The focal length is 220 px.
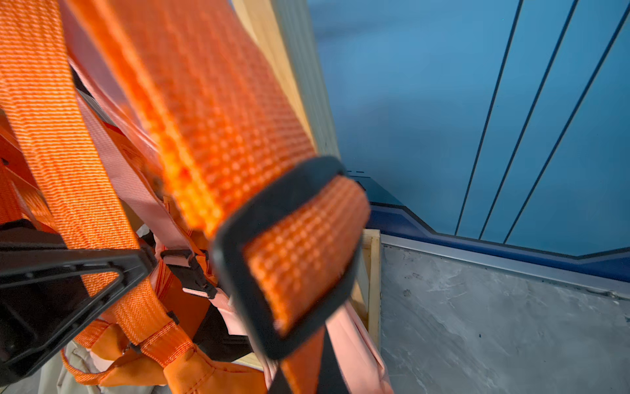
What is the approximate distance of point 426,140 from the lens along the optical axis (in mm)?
321

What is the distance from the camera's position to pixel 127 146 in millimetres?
176

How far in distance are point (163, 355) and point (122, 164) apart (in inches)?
5.69

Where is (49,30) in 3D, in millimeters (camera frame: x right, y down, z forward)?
(-120, -70, 102)

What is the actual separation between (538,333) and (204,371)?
0.438 m

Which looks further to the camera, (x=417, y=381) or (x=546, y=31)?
(x=417, y=381)

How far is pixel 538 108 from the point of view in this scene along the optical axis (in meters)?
0.245

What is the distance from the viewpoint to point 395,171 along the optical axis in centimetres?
38.0

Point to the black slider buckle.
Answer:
[279, 201]

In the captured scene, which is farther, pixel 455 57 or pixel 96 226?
pixel 455 57

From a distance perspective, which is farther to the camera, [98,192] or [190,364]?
[190,364]

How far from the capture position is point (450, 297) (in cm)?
37.3

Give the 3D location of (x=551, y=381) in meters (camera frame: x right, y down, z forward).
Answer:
(0.312, 0.225, 0.283)

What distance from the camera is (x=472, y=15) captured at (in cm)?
21.6

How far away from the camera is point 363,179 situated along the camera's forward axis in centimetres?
42.2

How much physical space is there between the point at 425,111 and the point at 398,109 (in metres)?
0.034

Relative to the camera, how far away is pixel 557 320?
318 millimetres

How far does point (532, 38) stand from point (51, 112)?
370mm
